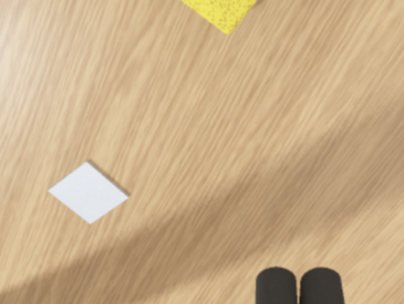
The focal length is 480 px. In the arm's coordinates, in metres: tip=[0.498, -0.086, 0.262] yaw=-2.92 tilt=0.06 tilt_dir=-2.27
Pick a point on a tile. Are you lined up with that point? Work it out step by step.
Tile: at (89, 192)
Going straight down, the gripper lands at: (261, 24)
Error right in the image ≈ -0.148 m
Error up in the image ≈ -0.143 m
Image right, in the arm's axes = (cos(yaw), sin(yaw)) = (cos(-2.92), sin(-2.92)) = (-0.976, -0.220)
Image up, in the arm's axes = (-sin(yaw), cos(yaw)) = (0.220, -0.976)
Move = error right * image right + error up * image up = -0.148 * (-0.976, -0.220) + (-0.143) * (0.220, -0.976) = (0.113, 0.172) m
New position = tip + move = (0.498, -0.086) + (0.113, 0.172) = (0.611, 0.086) m
Length of the move = sqrt(0.113^2 + 0.172^2) = 0.206 m
Lined up (within 0.02 m)? 0.206 >= 0.02, so no
